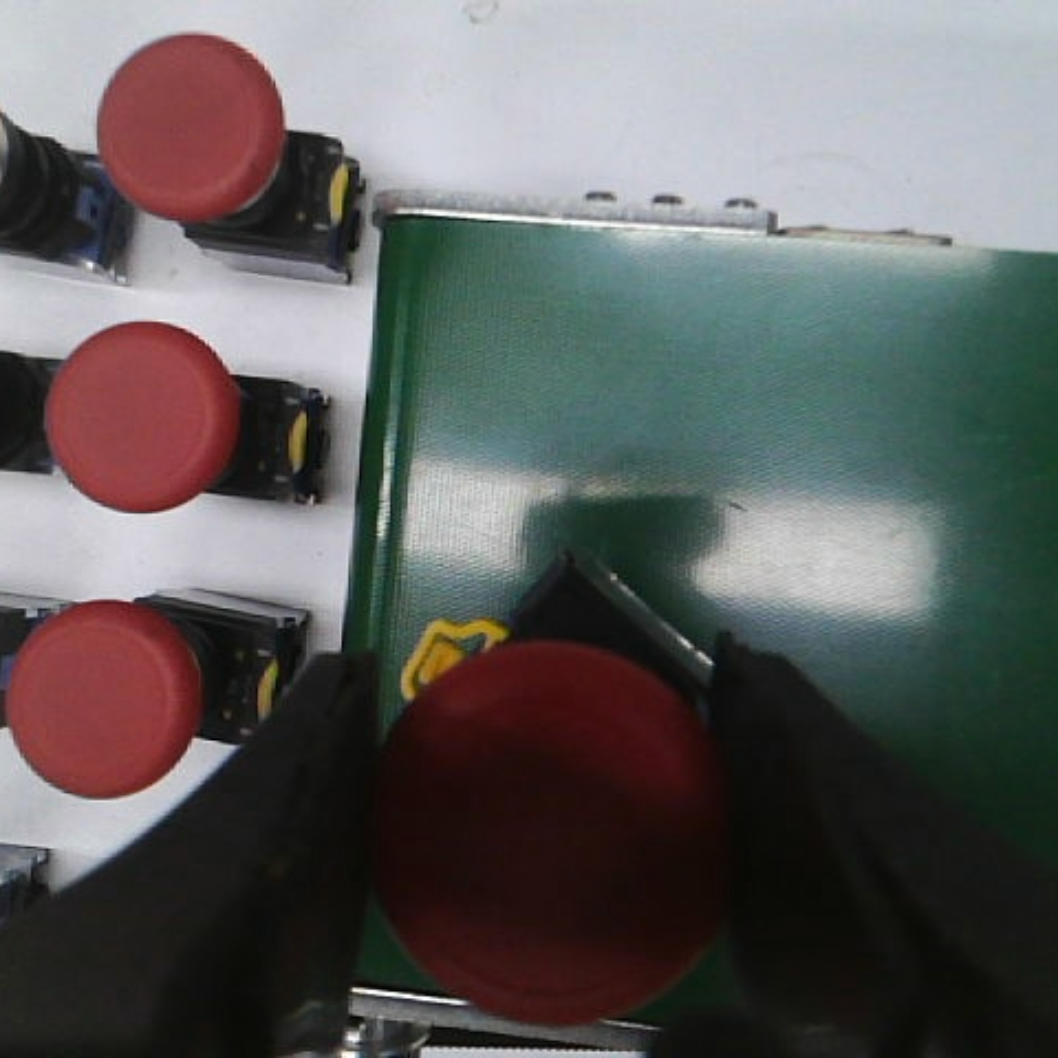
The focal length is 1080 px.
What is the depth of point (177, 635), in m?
0.21
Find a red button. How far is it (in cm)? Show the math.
Location: (552, 803)
Opposite edges: (375, 833), (726, 833)
Apparent size = 726 − 375 = 351 px
True size ≈ 3.6 cm
Depth = focal length × true size / apparent size = 1080 × 3.6 / 351 = 11.1 cm
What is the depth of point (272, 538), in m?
0.29
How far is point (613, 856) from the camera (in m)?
0.11
